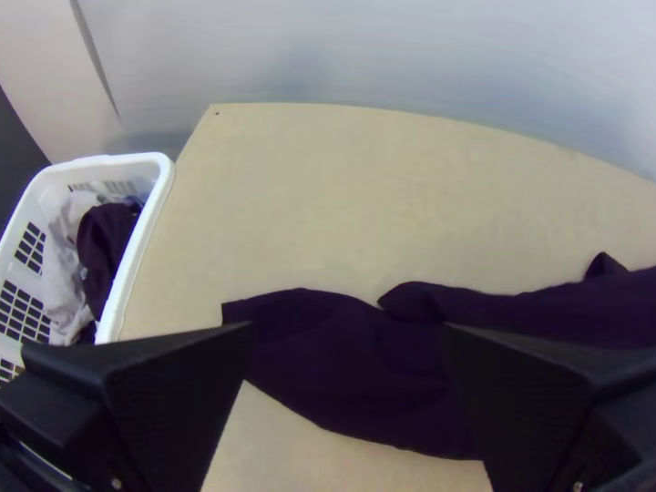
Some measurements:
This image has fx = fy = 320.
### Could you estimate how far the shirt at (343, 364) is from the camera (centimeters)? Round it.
About 25 cm

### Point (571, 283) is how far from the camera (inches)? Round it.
About 11 in

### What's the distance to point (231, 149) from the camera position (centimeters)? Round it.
About 40 cm

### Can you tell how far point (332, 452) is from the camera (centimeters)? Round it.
About 22 cm

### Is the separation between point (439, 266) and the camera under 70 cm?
Yes

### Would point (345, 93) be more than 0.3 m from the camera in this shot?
Yes

